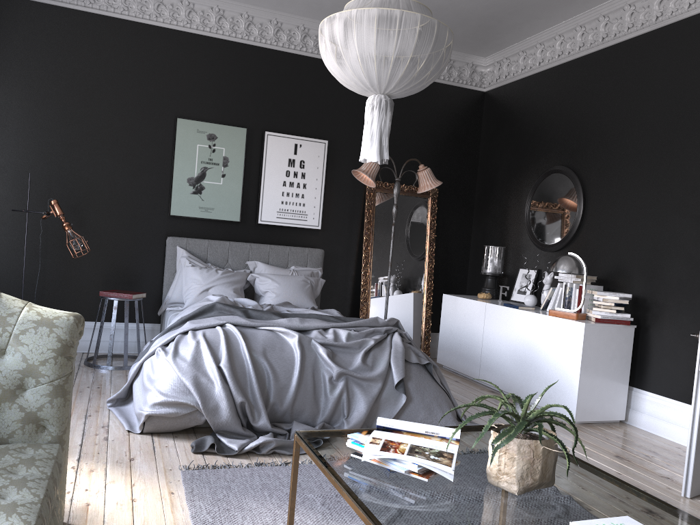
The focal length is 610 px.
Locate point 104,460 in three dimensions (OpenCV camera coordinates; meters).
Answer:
(-1.43, 1.08, 3.51)

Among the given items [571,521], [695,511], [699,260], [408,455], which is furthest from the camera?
[699,260]

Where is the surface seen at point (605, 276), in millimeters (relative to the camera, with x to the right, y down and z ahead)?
(2438, 18, 5788)

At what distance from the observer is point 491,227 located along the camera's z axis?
7604mm

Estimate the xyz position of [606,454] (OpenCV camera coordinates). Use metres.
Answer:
(1.88, 1.32, 4.44)

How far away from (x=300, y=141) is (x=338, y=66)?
3.74m

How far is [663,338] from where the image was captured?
5134 mm

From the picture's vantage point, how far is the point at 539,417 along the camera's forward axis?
6.89 ft

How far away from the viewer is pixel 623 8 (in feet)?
18.8

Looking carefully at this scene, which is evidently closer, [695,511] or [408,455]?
[408,455]

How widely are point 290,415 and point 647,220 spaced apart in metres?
3.56

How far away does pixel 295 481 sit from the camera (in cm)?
255

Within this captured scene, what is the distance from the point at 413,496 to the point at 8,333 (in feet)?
5.95

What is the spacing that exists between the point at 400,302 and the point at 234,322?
3.34 metres

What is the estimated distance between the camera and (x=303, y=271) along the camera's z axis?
6.96 meters

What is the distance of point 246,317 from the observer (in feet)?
15.8

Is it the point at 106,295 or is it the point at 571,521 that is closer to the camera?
the point at 571,521

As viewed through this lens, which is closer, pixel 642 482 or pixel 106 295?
pixel 642 482

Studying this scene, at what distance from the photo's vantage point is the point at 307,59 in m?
7.07

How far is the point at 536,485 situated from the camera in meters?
2.05

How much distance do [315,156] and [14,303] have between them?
4.82 m

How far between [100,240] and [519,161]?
15.8 feet

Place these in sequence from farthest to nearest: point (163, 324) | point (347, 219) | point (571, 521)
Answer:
1. point (347, 219)
2. point (163, 324)
3. point (571, 521)
